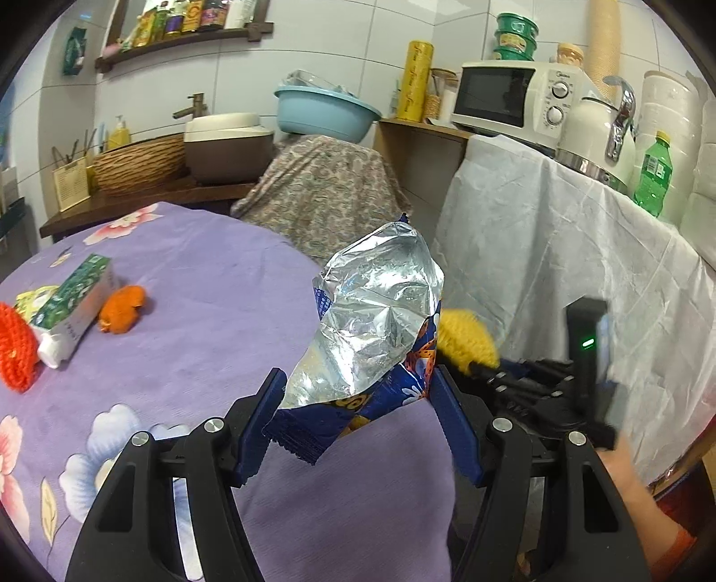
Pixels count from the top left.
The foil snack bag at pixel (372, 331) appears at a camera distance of 10.8 centimeters.
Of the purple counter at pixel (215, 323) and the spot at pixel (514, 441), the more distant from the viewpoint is the purple counter at pixel (215, 323).
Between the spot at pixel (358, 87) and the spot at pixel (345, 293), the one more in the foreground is the spot at pixel (345, 293).
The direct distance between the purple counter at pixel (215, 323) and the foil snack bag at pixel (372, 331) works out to 17.8 centimeters.
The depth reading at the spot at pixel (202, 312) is 23.0 centimeters.
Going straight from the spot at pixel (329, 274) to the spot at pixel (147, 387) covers 17.1 centimeters.
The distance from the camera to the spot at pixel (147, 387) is 15.9 centimeters.
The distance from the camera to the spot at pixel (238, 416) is 8.0 centimeters.
